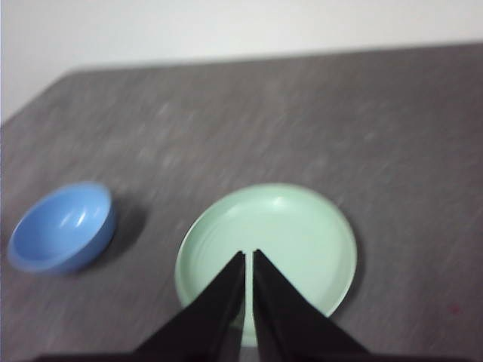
Question: How far in the gripper's pointing direction does the plate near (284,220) lie beyond the fingertips, in centimetres?
Answer: Along the gripper's pointing direction, the plate lies ahead of the fingertips by 27.7 cm.

Question: The plate, relative to the gripper: left side or right side?
Answer: With respect to the fingers, the plate is located on the right.

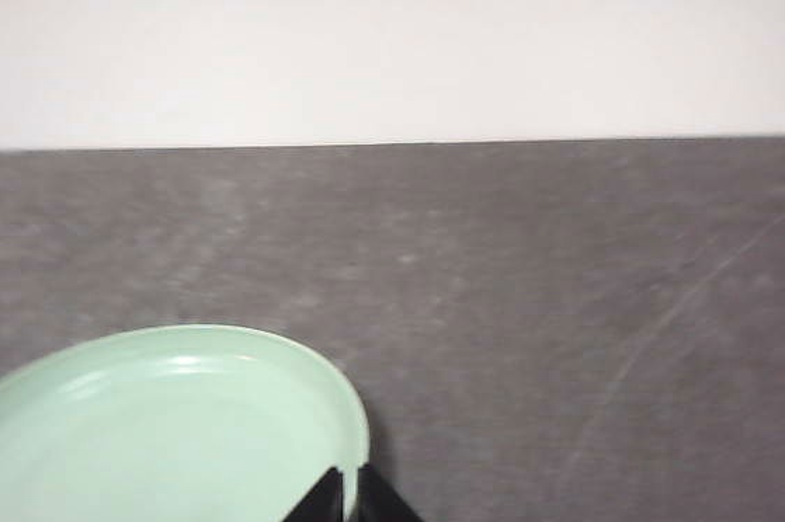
Question: How far in the gripper's pointing direction does the plate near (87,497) lie beyond the fingertips, in centimetres?
Answer: Along the gripper's pointing direction, the plate lies ahead of the fingertips by 13.4 cm.

Question: The plate, relative to the gripper: left side or right side?
Answer: With respect to the fingers, the plate is located on the left.

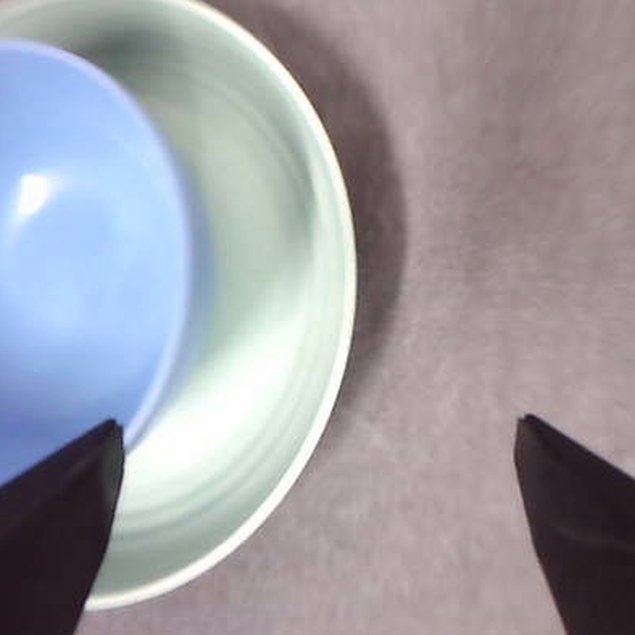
Question: How far in the gripper's pointing direction does the plate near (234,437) lie beyond the fingertips, in centimetres?
Answer: Along the gripper's pointing direction, the plate lies ahead of the fingertips by 9.2 cm.

Question: The plate, relative to the gripper: left side or right side?
Answer: With respect to the fingers, the plate is located on the left.

